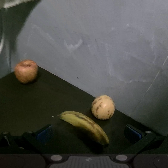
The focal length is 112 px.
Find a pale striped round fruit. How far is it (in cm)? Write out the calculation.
Location: (103, 107)
Edge pixels: (101, 95), (104, 119)
Apparent size = sqrt((104 - 101)^2 + (119 - 95)^2) = 24 px
True size ≈ 5.1 cm
Depth = focal length * true size / apparent size = 112 * 5.1 / 24 = 23.8 cm
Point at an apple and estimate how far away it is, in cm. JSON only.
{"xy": [25, 71], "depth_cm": 23.8}
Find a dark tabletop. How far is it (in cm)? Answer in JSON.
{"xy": [13, 108], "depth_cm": 20.6}
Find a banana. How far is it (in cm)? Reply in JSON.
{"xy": [86, 126], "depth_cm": 19.5}
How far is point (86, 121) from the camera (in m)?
0.20
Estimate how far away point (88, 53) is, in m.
0.24
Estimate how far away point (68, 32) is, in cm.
23.1
